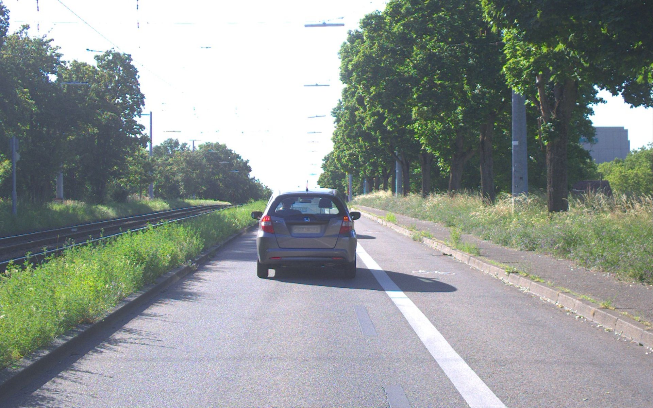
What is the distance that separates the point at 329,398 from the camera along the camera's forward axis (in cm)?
850

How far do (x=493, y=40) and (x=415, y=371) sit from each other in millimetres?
31138

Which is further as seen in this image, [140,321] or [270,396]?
[140,321]

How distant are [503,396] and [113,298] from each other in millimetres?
6193

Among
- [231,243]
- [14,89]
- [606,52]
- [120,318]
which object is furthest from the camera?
[14,89]

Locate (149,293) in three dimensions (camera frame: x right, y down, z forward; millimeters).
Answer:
(-2274, 1208, 15181)

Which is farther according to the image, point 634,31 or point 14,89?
point 14,89

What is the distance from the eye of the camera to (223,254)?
25.4 m

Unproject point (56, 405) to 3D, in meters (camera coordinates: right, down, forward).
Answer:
(-1.86, 1.42, 8.08)

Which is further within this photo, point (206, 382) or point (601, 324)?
point (601, 324)

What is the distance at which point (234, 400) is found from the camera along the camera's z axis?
8376 millimetres

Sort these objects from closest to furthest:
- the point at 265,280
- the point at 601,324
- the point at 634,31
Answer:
the point at 601,324 → the point at 634,31 → the point at 265,280

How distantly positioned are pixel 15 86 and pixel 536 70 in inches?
1155

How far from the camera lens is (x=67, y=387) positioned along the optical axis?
349 inches

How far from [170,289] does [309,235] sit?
264 cm

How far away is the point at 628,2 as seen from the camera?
1636 cm

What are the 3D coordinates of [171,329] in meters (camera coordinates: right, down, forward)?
(-1.65, 1.39, 12.58)

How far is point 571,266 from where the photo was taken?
20.4 m

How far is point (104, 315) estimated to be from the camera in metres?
11.8

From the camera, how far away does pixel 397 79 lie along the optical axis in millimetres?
42500

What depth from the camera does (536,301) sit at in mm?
16119

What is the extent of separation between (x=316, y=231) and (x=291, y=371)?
28.5ft

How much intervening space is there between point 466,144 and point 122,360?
148 feet
